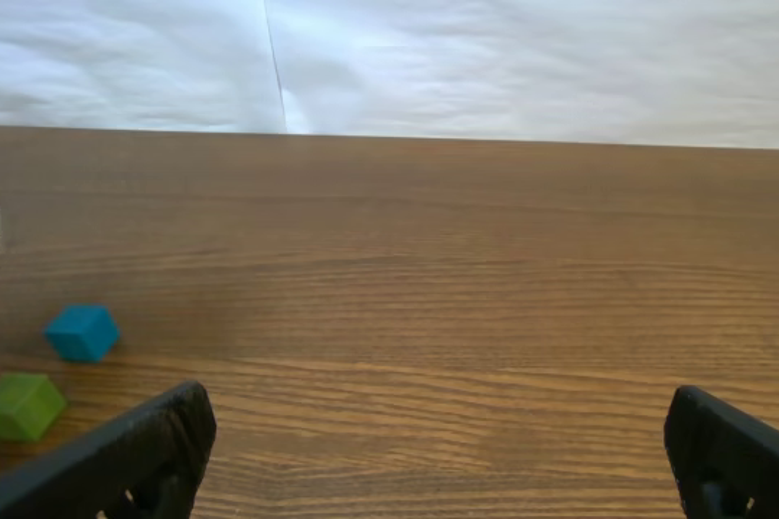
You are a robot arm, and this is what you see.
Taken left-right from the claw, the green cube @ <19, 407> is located twenty-three centimetres left.
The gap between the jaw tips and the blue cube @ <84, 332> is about thirty-one centimetres.
